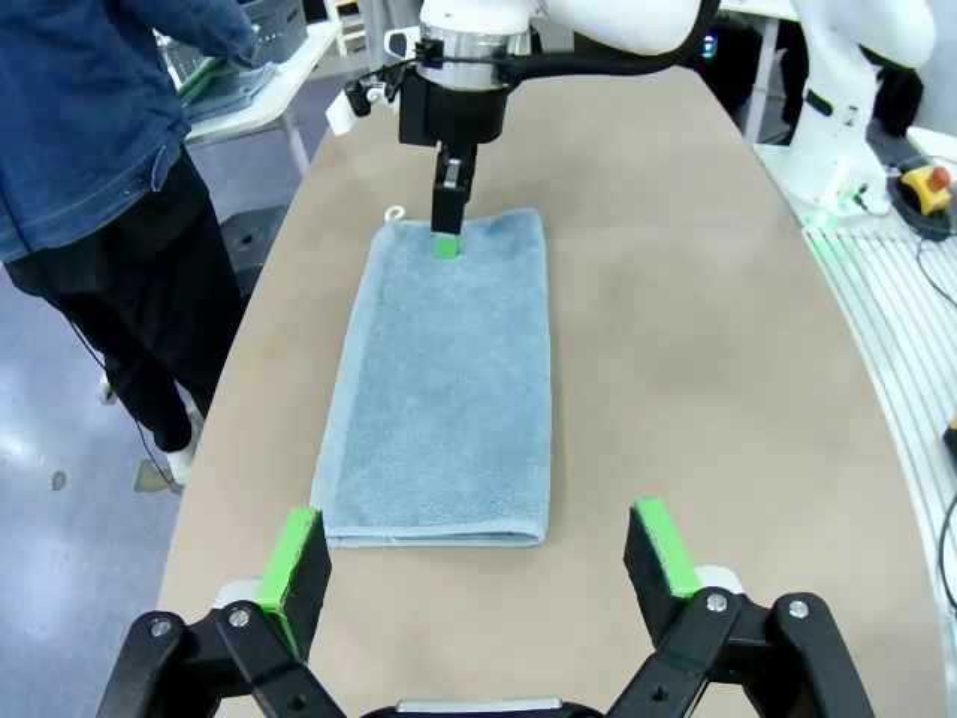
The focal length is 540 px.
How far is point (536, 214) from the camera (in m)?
0.539
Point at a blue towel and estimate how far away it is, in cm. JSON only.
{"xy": [437, 442], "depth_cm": 40.9}
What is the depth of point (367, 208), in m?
0.605
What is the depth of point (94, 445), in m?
1.528
